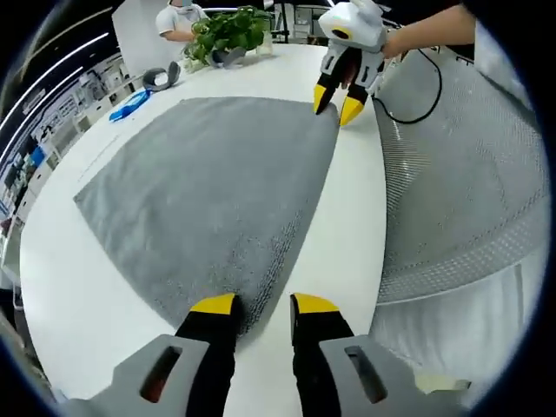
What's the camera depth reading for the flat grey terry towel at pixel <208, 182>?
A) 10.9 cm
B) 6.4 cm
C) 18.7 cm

C) 18.7 cm

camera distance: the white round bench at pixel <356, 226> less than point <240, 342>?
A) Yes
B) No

B) No

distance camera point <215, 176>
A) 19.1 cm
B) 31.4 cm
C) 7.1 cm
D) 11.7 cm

A) 19.1 cm

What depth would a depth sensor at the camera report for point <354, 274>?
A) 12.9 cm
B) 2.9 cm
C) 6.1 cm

A) 12.9 cm

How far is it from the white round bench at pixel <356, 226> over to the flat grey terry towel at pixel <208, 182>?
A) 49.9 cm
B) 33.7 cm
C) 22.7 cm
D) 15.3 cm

D) 15.3 cm

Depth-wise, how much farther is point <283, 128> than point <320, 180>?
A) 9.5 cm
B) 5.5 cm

B) 5.5 cm

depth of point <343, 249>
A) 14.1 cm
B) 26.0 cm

A) 14.1 cm

